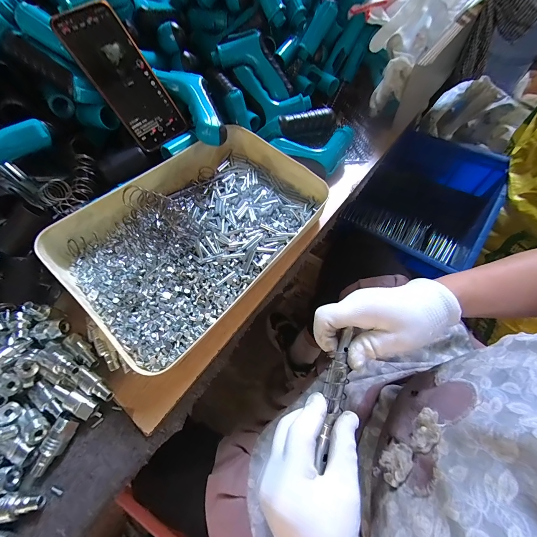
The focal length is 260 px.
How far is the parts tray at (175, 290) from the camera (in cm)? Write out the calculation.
Edges: (94, 320), (296, 161)
Real size ≈ 34.5 cm
Size in the image = √((296 − 94)² + (320 − 161)²) = 257 px
Distance = focal length × real size / size in the image = 260 × 34.5 / 257 = 34.9 cm
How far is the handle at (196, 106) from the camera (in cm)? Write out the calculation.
Edges: (174, 70), (222, 144)
Real size ≈ 12.5 cm
Size in the image = √((222 − 174)² + (144 − 70)²) = 88 px
Distance = focal length × real size / size in the image = 260 × 12.5 / 88 = 36.9 cm
